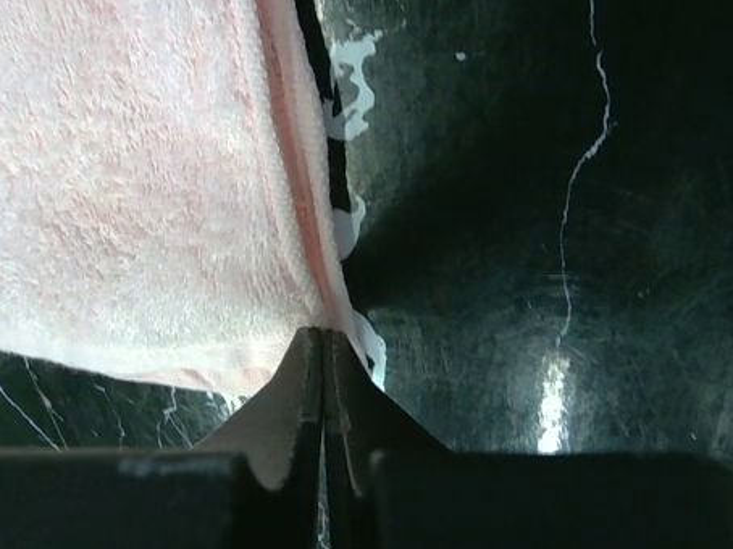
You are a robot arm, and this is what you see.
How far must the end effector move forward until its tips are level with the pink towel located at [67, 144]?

0.035 meters

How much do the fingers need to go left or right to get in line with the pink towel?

left: 0.059 meters

